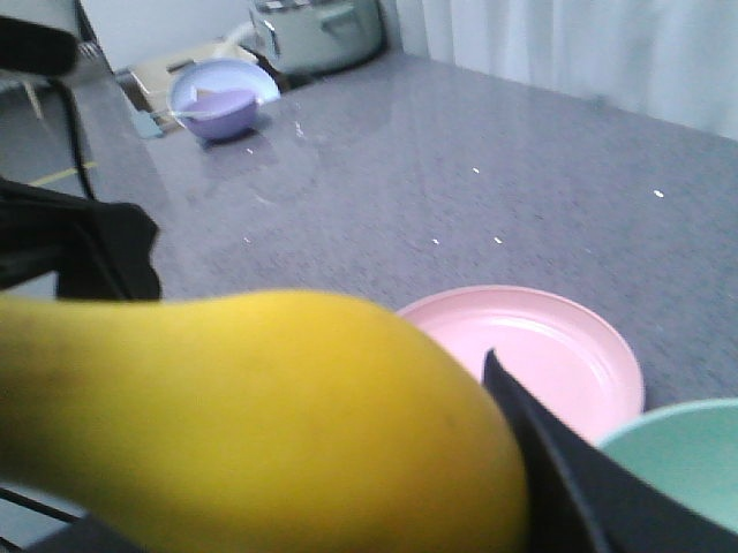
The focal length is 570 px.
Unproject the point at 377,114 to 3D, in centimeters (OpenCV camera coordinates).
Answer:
(1.9, -23.4, 89.6)

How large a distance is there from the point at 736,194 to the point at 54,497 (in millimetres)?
631

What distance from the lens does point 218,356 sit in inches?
2.52

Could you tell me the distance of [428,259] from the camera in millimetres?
560

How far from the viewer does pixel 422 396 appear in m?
0.067

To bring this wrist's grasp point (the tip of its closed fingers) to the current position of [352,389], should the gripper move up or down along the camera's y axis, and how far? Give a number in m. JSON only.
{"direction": "up", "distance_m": 0.018}

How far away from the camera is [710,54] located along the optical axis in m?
0.612

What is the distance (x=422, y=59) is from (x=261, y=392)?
1102 mm

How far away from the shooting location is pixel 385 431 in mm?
63

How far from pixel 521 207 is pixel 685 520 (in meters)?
0.559

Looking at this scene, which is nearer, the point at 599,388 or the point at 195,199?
the point at 599,388

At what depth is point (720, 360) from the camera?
0.399 meters

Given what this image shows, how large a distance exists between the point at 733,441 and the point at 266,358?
275 millimetres

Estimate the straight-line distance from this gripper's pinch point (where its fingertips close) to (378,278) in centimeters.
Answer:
43.5

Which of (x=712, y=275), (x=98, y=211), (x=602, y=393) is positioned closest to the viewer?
(x=98, y=211)

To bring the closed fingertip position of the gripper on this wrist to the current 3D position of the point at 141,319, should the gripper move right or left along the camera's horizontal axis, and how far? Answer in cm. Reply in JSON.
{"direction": "left", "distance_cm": 2.9}

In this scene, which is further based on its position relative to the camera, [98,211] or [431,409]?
[98,211]

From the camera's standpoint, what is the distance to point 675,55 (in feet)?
2.132

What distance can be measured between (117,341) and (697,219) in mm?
575

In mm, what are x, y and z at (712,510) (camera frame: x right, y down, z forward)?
(164, 118, 271)

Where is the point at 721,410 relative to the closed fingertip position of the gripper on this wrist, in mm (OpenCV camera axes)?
(157, 35, 141)

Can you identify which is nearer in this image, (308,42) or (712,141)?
(712,141)

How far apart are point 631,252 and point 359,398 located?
506 mm

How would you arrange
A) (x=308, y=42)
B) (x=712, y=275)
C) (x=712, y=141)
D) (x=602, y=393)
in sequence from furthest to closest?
(x=308, y=42) > (x=712, y=141) > (x=712, y=275) > (x=602, y=393)

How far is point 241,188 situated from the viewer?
77.4 centimetres

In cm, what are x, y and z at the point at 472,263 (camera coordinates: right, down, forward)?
(10.2, 0.0, 54.2)

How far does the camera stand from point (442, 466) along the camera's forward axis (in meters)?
0.065
